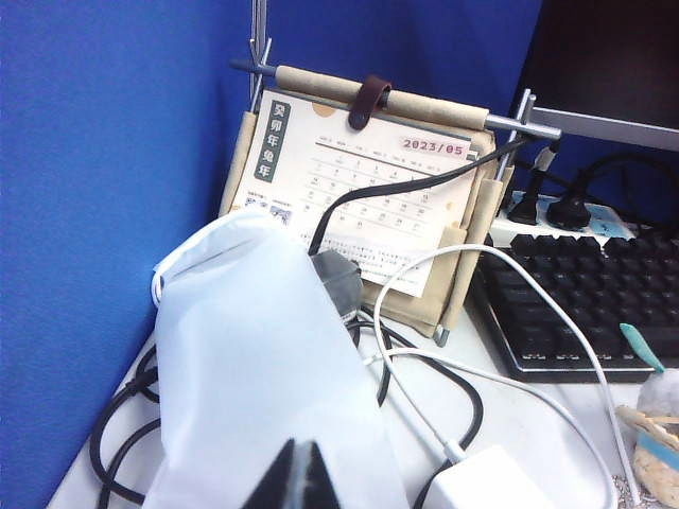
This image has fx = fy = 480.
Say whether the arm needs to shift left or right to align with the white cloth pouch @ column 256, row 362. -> Left.
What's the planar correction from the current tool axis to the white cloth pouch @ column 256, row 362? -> Left: 3.6 cm, down: 7.7 cm.
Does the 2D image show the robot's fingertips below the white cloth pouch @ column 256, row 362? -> Yes.
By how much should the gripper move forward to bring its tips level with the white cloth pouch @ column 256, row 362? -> 11.2 cm.
